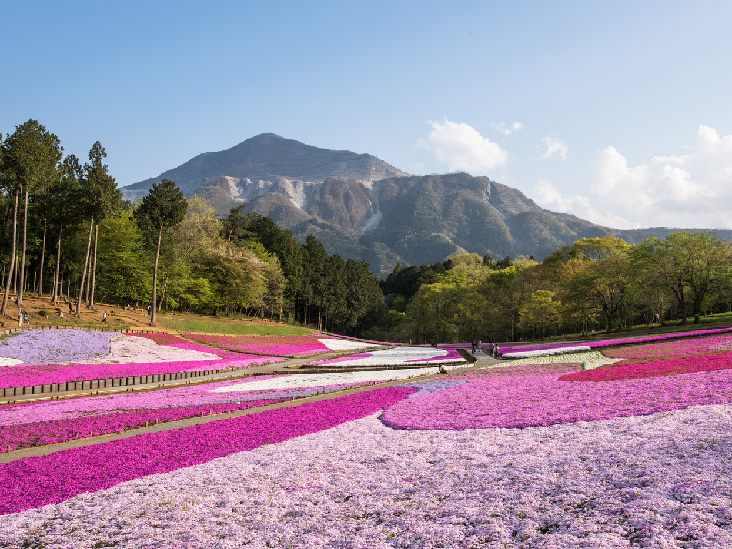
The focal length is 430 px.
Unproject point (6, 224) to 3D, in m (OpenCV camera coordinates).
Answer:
(-42.15, -5.82, 51.49)

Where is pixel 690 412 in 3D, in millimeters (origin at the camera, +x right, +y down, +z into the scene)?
(8212, 3490, 10632)

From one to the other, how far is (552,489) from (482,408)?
7.62 m

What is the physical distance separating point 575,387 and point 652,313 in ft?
193

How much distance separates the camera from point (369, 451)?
10.6m

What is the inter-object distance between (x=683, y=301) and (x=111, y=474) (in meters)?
57.3

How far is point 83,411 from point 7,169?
1174 inches

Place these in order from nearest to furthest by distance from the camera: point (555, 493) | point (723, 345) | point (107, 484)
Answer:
point (555, 493), point (107, 484), point (723, 345)

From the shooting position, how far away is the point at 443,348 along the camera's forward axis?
54.4m

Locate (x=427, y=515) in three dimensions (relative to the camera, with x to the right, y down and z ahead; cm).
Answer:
(99, 385, 681)

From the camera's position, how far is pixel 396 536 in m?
6.22

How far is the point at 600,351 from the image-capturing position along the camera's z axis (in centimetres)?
3303

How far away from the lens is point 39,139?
41.4 metres

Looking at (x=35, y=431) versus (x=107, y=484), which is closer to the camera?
(x=107, y=484)

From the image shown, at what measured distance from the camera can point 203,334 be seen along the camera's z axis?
48.0 metres

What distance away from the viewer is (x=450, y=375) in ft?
87.5

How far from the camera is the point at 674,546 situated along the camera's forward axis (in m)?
5.02

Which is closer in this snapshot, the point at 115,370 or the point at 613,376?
the point at 613,376

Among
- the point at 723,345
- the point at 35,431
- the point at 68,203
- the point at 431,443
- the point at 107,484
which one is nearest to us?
the point at 107,484

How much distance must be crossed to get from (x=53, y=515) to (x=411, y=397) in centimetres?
1345

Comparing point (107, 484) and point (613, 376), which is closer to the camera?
point (107, 484)

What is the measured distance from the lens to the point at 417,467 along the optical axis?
9.09 m

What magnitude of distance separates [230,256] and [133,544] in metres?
63.6
